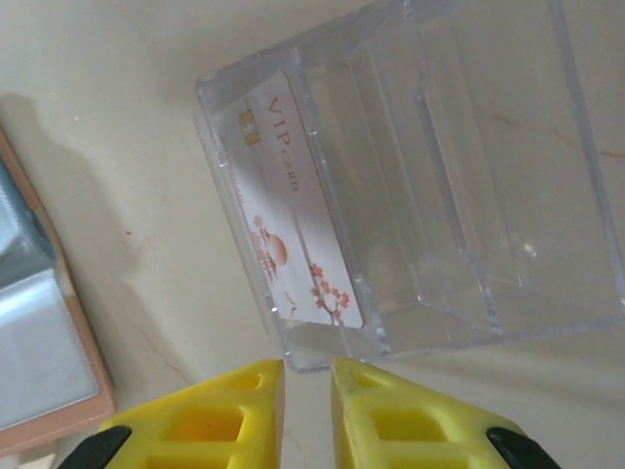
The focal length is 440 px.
What distance separates point (240,105) from the camera in cm? Round it. 16
From the viewpoint of this shot, is point (390,276) under 7.6 cm away? Nope.
How far is point (492,42) located from point (264,324) in cm? Round it. 15
Is point (570,283) nearer than 10 cm to the camera or not? Nope.
Based on this photo, what's the distance between point (528,128) and point (240,105) in cm? Round it. 11
